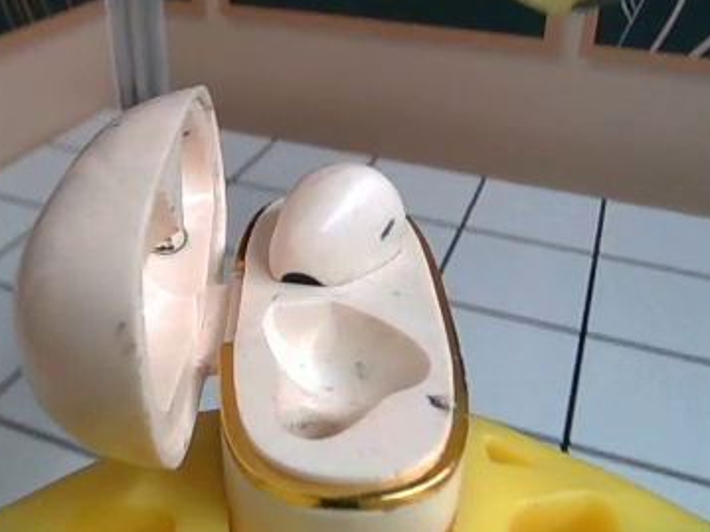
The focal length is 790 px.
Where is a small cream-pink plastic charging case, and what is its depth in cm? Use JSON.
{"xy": [339, 491], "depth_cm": 6.0}
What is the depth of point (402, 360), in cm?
7.4
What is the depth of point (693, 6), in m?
0.627
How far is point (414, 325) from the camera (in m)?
0.077
